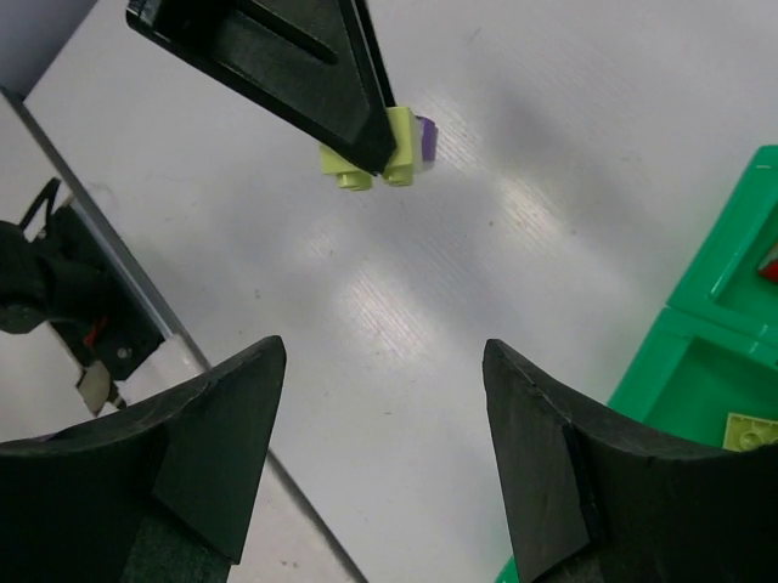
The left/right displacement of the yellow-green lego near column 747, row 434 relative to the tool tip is 22.6cm right.
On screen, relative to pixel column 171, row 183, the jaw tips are lower.
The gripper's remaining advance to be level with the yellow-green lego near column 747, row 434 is 4.2cm.
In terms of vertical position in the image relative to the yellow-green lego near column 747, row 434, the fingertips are further up.
